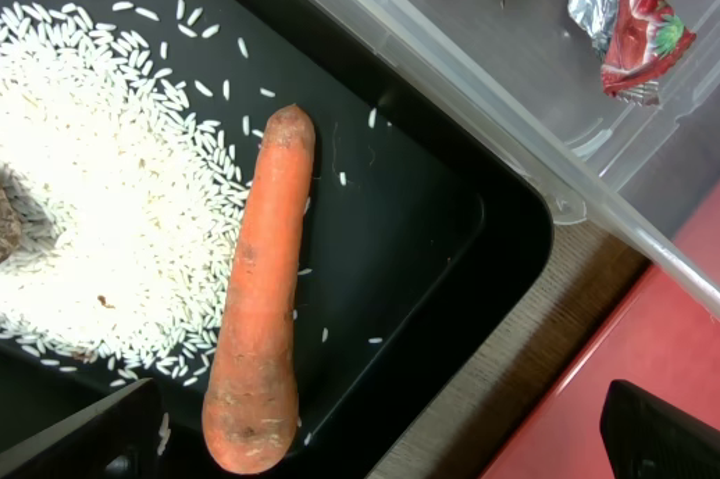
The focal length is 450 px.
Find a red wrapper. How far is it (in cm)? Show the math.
Pixel: (653, 39)
Opposite edges: (612, 38), (682, 55)
Size in pixels = sqrt((682 - 612)^2 + (55 - 38)^2) = 72 px
Physical size: about 2.4 cm
Depth = focal length * physical size / size in pixels = 450 * 2.4 / 72 = 15.0 cm
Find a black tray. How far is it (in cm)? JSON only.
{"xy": [428, 238], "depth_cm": 19.7}
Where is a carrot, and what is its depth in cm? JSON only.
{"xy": [249, 417], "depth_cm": 17.0}
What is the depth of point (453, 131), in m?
0.151
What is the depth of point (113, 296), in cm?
17.9
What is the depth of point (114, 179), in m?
0.165
